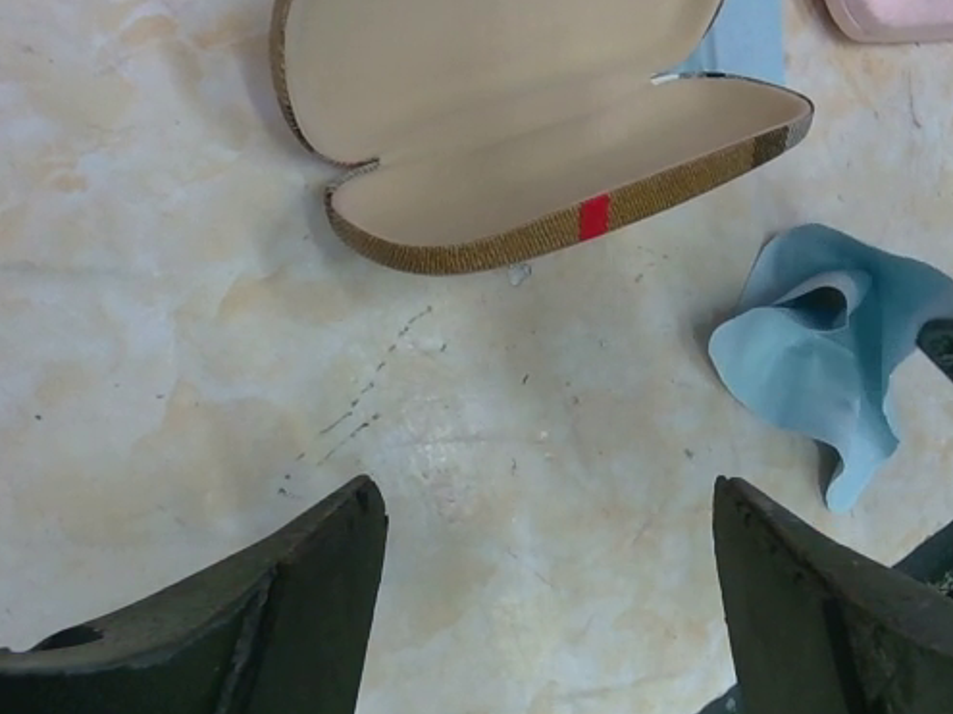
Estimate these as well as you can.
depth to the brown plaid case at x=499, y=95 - 9.3 in
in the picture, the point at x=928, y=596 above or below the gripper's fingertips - below
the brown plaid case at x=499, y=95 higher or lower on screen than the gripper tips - higher
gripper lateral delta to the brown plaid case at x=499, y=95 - left by 0.7 in
